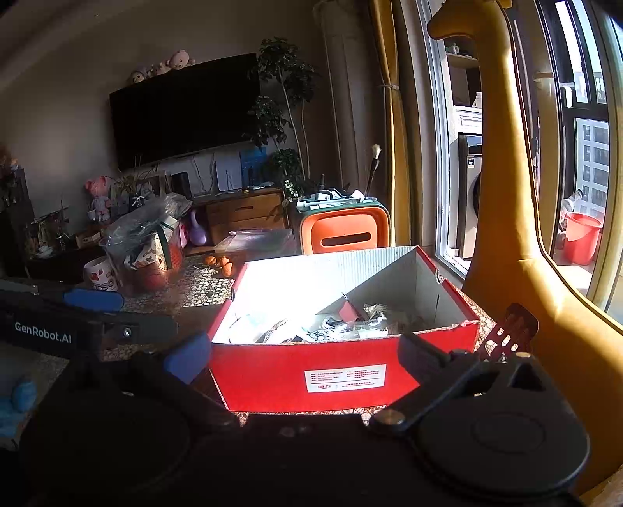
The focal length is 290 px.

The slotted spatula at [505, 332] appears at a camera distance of 10 in.
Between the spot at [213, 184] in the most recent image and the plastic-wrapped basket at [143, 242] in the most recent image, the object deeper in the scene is the spot at [213, 184] in the most recent image.
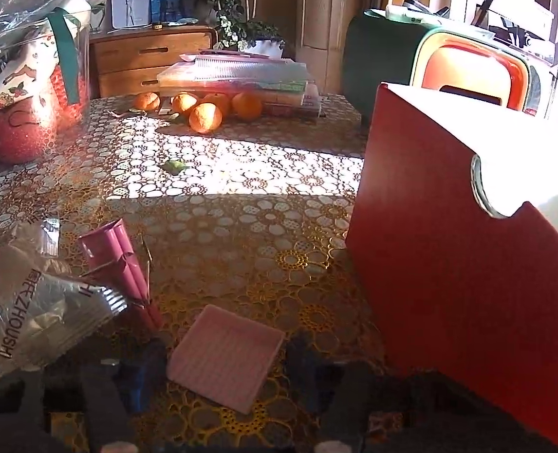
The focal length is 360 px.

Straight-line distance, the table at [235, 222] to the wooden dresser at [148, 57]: 56 in.
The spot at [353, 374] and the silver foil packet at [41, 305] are 5 in apart.
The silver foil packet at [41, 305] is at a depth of 5 in.
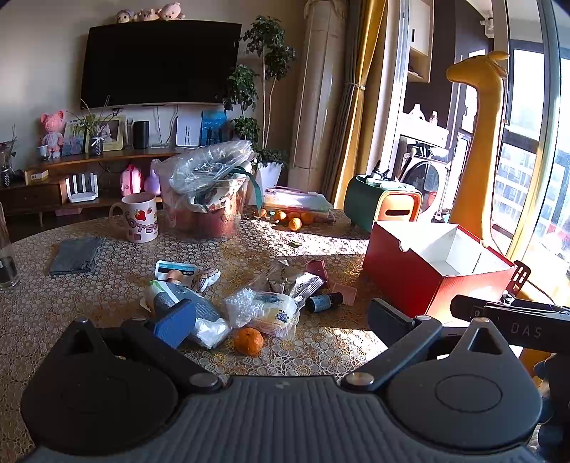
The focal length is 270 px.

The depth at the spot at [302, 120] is 71 in.
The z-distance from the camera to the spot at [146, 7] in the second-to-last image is 58 in.
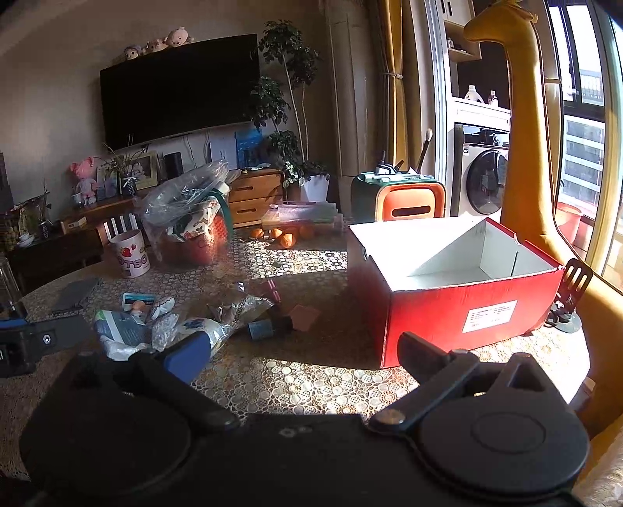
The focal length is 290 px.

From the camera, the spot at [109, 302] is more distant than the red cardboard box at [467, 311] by 8 in.
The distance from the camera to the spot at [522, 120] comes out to 21 in.
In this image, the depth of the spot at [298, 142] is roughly 73 in.
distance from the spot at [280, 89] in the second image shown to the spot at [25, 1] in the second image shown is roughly 12 in
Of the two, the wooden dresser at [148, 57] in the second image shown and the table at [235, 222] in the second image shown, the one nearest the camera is the table.
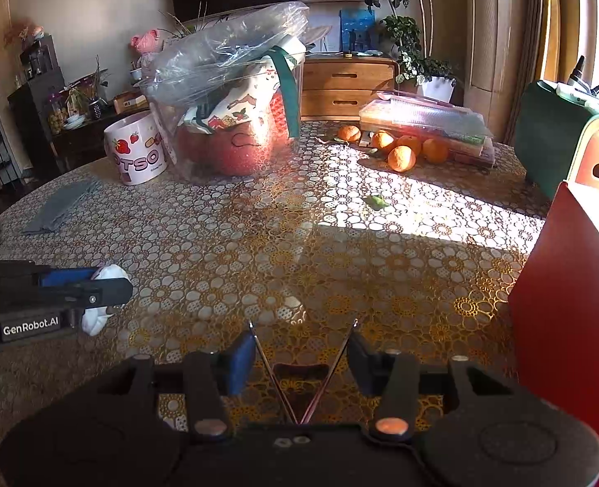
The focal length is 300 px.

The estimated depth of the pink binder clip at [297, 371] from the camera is 7 in.
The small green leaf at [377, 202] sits 12 in from the camera.
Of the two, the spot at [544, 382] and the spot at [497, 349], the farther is the spot at [497, 349].
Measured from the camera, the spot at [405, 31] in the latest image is 49 in away.
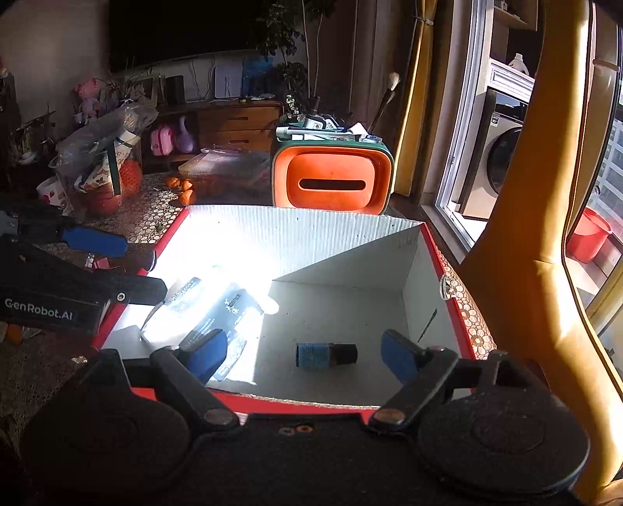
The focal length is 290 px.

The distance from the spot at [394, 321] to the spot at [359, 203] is 8 in.
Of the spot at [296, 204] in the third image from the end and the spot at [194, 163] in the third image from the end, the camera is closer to the spot at [296, 204] in the third image from the end.
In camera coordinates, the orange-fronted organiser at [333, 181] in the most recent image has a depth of 17 in.
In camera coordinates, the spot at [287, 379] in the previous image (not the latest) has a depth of 7 in.
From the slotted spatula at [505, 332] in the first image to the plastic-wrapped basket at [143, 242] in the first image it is 28 in.
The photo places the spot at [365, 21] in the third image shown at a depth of 51 in.
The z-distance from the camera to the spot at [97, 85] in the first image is 62 in.
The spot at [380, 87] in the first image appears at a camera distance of 56 in.
